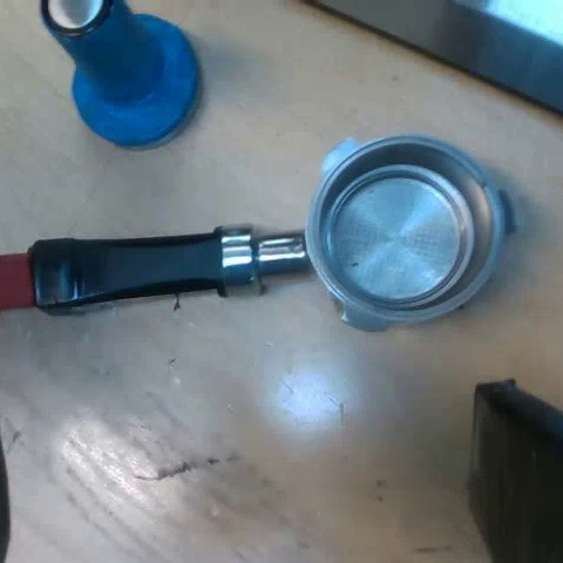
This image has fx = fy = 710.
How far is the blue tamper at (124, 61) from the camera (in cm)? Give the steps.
Physical size ≈ 4.7 cm
Endpoints: (73, 81), (187, 38)
Apparent size = √((187 − 73)² + (81 − 38)²) = 122 px
Depth = focal length × physical size ÷ apparent size = 710 × 4.7 ÷ 122 = 27.4 cm
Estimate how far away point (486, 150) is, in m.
0.260
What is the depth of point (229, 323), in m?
0.270
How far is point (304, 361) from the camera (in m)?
0.263
